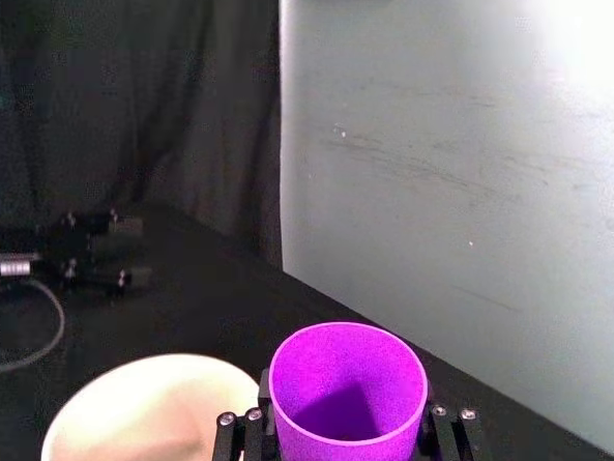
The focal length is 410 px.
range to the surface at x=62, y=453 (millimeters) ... 244
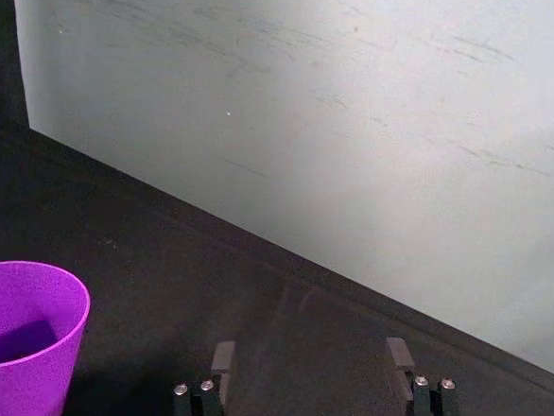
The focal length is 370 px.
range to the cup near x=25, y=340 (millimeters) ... 204
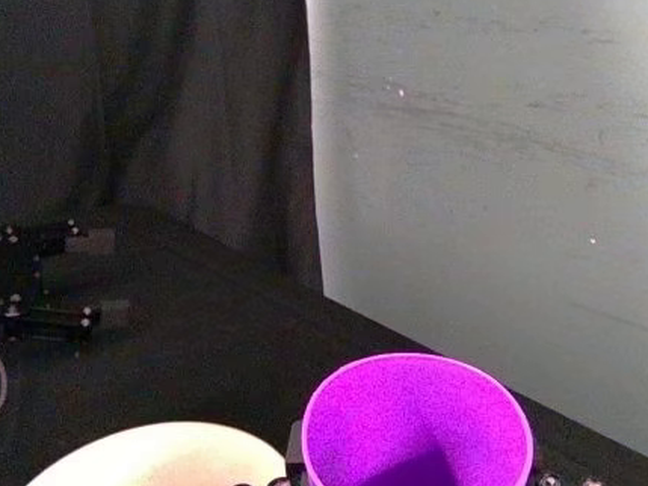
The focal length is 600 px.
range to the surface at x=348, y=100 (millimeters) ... 943
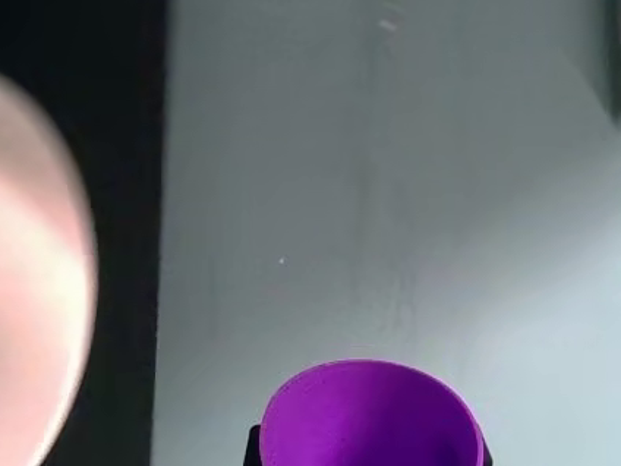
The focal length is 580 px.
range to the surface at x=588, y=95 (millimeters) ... 726
